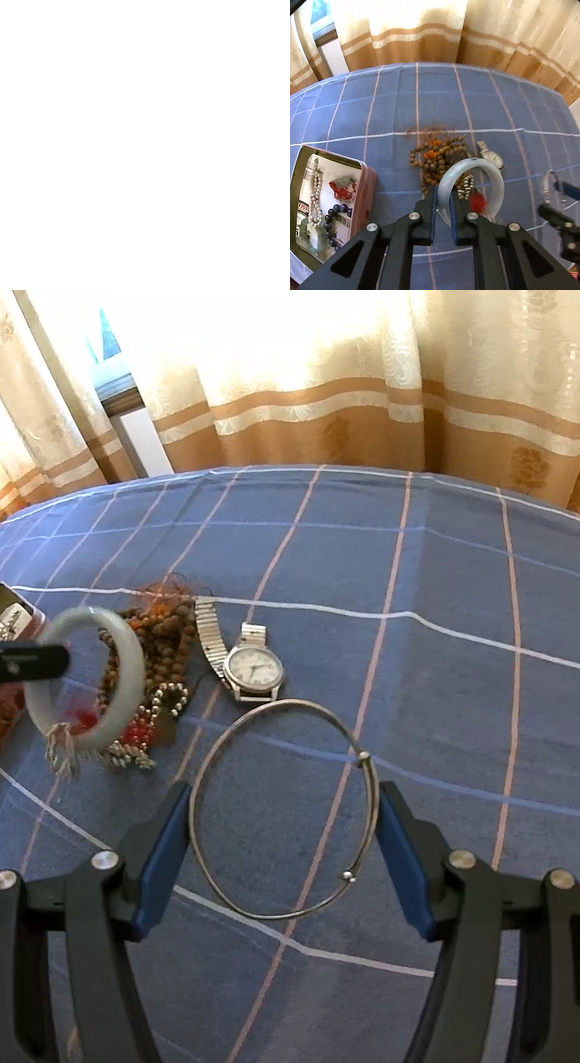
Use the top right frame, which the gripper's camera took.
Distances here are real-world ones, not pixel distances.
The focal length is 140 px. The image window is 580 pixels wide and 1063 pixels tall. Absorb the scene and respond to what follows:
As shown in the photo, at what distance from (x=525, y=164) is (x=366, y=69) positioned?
415 mm

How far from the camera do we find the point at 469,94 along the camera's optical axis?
0.262 meters

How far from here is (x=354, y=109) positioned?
23.2cm

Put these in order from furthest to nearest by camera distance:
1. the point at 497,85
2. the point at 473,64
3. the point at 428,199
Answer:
the point at 473,64, the point at 497,85, the point at 428,199

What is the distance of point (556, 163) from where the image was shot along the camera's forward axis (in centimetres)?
21.4

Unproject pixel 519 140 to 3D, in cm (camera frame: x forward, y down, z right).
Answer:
(22.5, -1.1, 15.9)

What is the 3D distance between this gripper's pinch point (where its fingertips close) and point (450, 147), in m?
0.073

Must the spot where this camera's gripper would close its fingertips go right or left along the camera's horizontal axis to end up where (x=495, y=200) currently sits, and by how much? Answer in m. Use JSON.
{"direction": "right", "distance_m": 0.056}

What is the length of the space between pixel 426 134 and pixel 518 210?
19.6 cm

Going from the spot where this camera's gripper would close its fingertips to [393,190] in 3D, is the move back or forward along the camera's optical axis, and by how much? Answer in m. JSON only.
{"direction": "forward", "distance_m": 0.051}

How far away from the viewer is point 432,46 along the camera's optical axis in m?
0.552

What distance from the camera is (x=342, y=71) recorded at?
0.607 metres

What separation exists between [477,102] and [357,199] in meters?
0.259

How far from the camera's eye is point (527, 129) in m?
0.240

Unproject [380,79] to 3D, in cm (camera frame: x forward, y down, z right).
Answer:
(26.4, -14.5, -12.2)

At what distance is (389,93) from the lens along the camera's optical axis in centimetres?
25.0

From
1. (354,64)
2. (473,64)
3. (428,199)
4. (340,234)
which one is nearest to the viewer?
(428,199)

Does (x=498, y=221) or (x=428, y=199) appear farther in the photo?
(x=498, y=221)

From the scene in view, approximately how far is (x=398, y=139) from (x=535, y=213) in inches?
10.48

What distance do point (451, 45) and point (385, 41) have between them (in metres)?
0.289

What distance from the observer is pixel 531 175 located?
0.197m

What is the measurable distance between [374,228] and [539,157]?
288mm

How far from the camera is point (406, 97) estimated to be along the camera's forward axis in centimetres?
24.8

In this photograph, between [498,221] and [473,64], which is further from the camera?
[473,64]

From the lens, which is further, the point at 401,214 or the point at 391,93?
the point at 391,93

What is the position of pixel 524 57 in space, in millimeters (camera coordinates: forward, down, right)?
(565, -541, 526)

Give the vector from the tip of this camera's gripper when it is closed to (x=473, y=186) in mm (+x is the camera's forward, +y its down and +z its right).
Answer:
(59, 16, 50)
